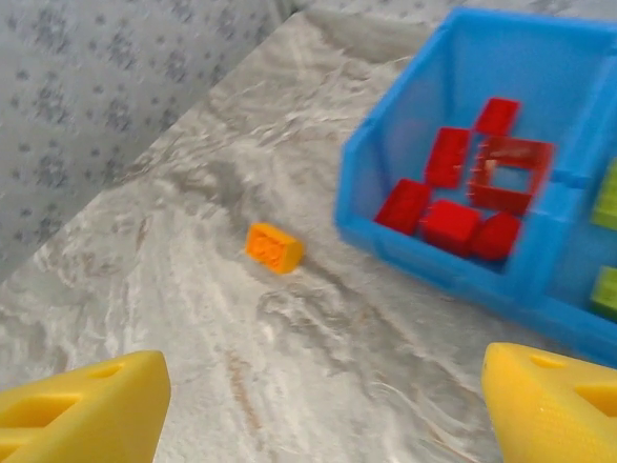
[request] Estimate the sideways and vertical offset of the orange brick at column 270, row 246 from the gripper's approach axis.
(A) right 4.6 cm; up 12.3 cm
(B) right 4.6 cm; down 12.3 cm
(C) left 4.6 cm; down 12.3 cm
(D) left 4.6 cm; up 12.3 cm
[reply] (C) left 4.6 cm; down 12.3 cm
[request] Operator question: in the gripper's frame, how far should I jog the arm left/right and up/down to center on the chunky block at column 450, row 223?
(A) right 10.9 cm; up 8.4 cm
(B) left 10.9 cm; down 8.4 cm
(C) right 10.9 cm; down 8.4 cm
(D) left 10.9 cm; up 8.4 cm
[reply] (C) right 10.9 cm; down 8.4 cm
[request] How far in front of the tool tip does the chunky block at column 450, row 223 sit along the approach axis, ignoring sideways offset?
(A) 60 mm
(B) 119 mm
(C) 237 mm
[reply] (C) 237 mm
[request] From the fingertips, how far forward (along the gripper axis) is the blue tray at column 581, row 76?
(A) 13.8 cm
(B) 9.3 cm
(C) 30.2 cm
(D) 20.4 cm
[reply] (C) 30.2 cm
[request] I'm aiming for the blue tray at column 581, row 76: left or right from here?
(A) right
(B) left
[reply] (A) right
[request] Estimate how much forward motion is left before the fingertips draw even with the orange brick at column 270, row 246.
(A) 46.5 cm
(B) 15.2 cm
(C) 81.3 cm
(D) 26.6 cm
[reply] (D) 26.6 cm
